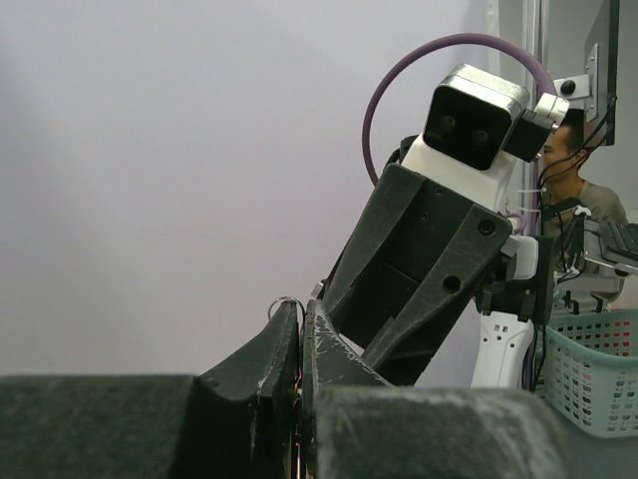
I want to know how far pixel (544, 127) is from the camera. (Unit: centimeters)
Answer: Roughly 18.2 cm
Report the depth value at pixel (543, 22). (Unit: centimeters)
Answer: Roughly 62.5 cm
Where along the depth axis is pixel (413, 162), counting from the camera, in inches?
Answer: Roughly 8.9 in
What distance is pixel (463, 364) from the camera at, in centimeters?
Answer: Roughly 78.1 cm
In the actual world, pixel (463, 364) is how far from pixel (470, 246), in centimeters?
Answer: Roughly 68.1 cm
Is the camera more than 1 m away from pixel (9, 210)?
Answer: No
